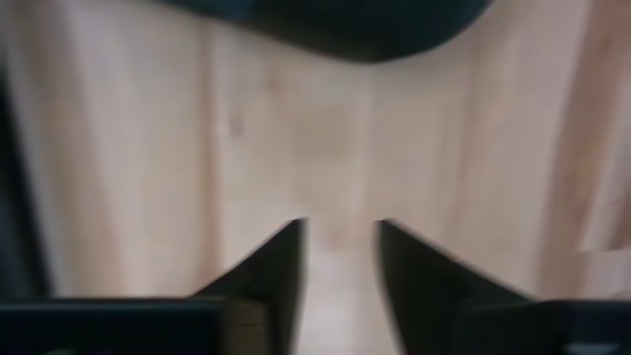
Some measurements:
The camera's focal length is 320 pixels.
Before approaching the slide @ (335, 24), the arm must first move 0.1in to the left and 2.8in up.
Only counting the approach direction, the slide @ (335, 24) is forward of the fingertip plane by 1.9in.
